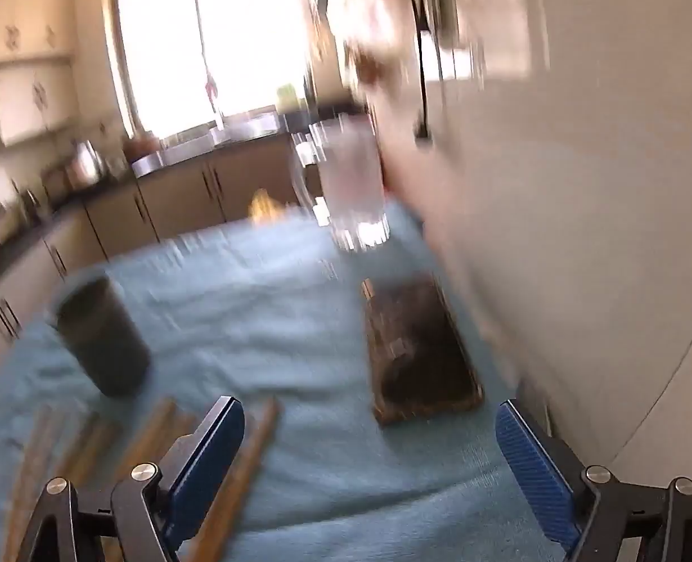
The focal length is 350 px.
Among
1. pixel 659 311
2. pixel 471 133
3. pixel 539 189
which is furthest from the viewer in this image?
pixel 471 133

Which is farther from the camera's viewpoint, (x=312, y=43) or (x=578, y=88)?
(x=312, y=43)

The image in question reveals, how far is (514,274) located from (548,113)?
222 mm

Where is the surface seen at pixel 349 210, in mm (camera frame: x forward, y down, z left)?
(443, -91, -4)

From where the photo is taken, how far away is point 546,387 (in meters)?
0.372

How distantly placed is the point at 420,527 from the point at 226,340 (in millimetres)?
249

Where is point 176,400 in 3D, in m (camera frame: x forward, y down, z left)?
(0.265, 0.102, 0.151)

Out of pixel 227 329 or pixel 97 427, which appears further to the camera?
pixel 227 329

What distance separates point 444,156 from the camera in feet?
1.893

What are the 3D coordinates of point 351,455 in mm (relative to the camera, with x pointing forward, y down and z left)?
(204, 112, -2)

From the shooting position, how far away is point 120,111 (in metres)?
1.590

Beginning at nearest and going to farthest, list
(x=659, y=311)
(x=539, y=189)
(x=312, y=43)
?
(x=659, y=311) < (x=539, y=189) < (x=312, y=43)

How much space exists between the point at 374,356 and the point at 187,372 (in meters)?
0.177

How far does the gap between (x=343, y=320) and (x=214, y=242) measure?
335mm

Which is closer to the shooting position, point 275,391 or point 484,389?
point 484,389

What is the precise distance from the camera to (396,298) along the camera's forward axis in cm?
32.7

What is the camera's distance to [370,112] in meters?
1.221

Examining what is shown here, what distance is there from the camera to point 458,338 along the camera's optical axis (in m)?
0.266

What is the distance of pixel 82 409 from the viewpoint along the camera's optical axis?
0.262 meters

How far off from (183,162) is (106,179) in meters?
0.641

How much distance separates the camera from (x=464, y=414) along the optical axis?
0.698ft

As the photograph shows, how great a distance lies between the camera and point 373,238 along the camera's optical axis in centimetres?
45.8

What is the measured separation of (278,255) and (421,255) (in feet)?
0.624
